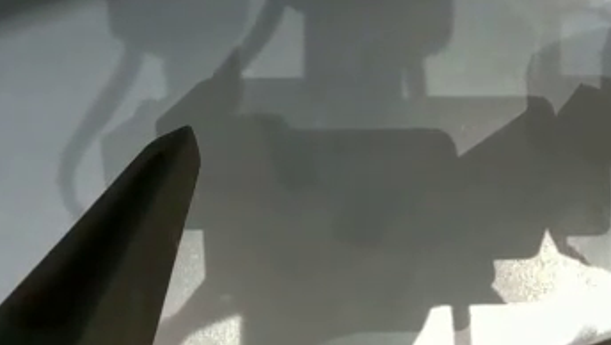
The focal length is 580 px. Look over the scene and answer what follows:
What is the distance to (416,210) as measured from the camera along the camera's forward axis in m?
0.151

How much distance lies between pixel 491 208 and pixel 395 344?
0.044 meters

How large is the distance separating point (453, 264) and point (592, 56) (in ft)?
0.217

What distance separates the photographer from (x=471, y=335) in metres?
0.151

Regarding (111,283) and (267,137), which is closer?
(111,283)

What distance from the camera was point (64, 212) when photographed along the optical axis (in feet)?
0.530

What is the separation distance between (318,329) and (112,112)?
0.078 m

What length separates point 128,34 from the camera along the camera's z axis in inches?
6.15

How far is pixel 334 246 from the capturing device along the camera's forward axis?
154 mm

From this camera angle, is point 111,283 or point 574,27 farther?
point 574,27

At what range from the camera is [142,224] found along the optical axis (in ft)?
0.340

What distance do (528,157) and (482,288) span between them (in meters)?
0.037

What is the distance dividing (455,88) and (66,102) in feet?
0.332

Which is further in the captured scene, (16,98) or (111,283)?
(16,98)

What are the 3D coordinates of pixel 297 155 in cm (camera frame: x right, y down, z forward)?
(-0.2, -0.4, 15.4)

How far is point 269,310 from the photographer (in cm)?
15.7

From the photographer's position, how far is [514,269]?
0.150 metres

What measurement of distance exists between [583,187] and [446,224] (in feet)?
0.126

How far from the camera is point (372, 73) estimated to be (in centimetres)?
15.0

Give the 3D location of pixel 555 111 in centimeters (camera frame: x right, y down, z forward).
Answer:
(6.6, -1.6, 14.6)

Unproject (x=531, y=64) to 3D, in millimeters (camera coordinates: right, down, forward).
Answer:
(59, -28, 146)
